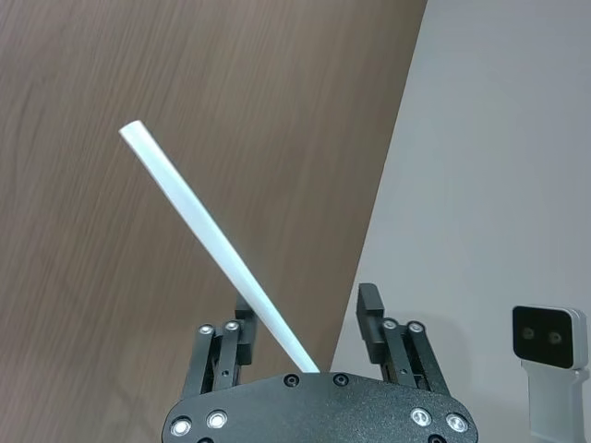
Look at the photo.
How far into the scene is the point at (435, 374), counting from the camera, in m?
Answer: roughly 0.146 meters
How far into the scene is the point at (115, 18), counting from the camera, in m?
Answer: roughly 0.303 meters
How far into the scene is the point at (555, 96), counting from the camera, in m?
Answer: roughly 0.597 meters
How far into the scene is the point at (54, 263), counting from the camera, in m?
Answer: roughly 0.295 meters
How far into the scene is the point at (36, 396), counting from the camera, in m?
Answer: roughly 0.302 meters
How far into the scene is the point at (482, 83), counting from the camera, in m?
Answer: roughly 0.682 meters
